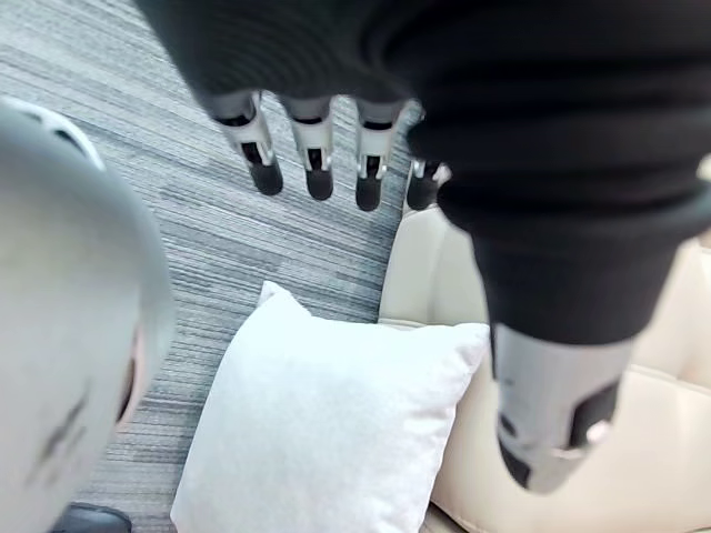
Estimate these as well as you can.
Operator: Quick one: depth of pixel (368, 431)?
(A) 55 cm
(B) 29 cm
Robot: B
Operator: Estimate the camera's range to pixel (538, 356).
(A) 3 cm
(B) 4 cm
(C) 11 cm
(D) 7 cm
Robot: D
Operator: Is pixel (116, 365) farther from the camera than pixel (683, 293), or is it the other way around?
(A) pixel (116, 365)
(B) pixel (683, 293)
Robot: B
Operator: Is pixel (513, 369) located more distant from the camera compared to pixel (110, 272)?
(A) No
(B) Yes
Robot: A
